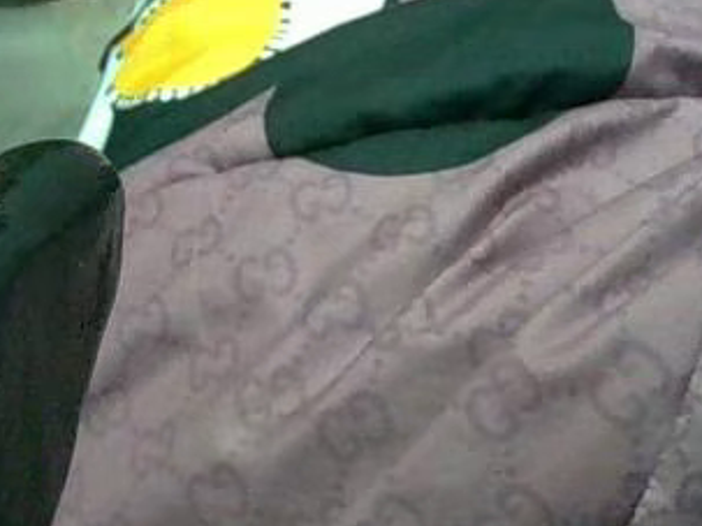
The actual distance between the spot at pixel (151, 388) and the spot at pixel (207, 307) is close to 23 mm.
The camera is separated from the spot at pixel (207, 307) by 231 mm.
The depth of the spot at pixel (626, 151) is 230 mm.
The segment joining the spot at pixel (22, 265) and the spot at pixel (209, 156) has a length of 186 mm.
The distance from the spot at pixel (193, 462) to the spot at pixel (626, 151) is 125 mm.
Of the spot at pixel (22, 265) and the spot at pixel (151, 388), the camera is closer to the spot at pixel (22, 265).
